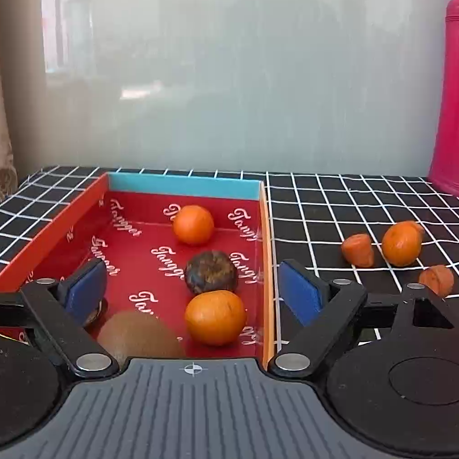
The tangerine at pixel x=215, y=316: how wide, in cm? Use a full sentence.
The breadth of the tangerine at pixel x=215, y=316 is about 3.7 centimeters.
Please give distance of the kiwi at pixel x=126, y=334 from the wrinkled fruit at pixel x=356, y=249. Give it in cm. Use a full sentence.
The kiwi at pixel x=126, y=334 and the wrinkled fruit at pixel x=356, y=249 sit about 21.6 centimeters from each other.
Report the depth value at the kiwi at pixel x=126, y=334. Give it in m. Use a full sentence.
The distance from the camera to the kiwi at pixel x=126, y=334 is 0.161 meters.
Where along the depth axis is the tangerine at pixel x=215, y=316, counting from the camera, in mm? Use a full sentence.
The estimated depth of the tangerine at pixel x=215, y=316 from the camera is 190 millimeters.
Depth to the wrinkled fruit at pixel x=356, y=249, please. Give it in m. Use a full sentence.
The wrinkled fruit at pixel x=356, y=249 appears at a camera distance of 0.278 meters.
